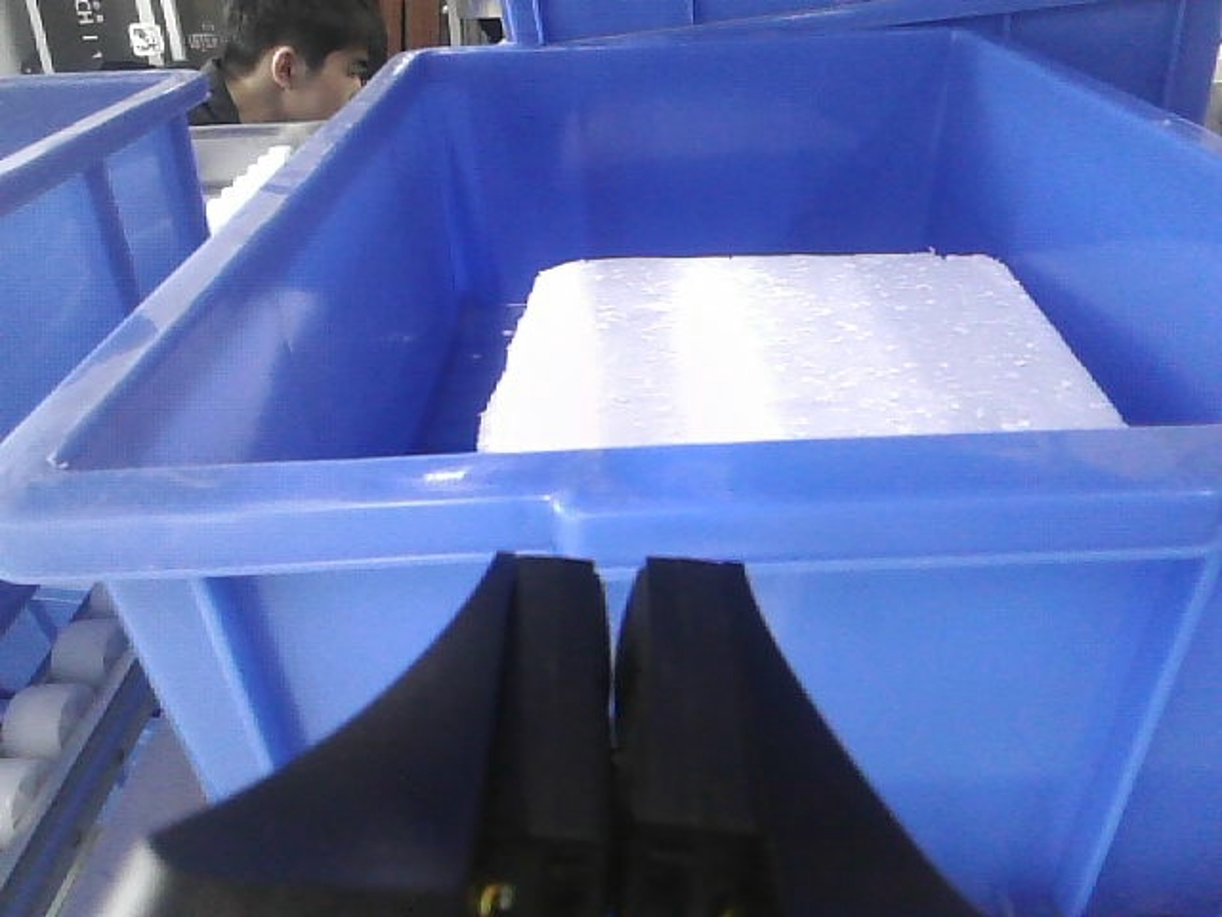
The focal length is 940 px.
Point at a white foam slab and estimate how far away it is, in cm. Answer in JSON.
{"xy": [802, 354], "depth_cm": 40.4}
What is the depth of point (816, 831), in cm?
7.4
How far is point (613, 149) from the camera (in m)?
0.595
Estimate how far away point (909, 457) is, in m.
0.171
